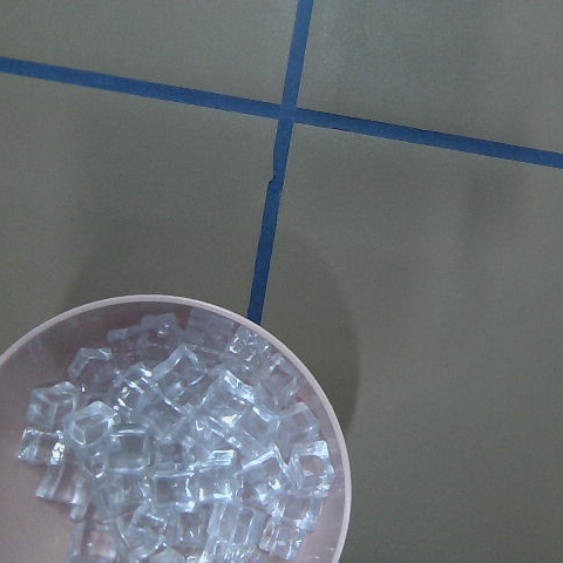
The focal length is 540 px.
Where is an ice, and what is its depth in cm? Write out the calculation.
Location: (52, 404)
Edge pixels: (35, 390), (64, 415)
Apparent span = √((64 − 35)² + (415 − 390)²) = 38 px
Actual span ≈ 2.2 cm
Distance = focal length × actual span / apparent span = 540 × 2.2 / 38 = 31.3 cm
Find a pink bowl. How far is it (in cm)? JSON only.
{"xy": [14, 527], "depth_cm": 30.1}
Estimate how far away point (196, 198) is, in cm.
36.2
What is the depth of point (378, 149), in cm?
36.6
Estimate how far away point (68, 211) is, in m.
0.36
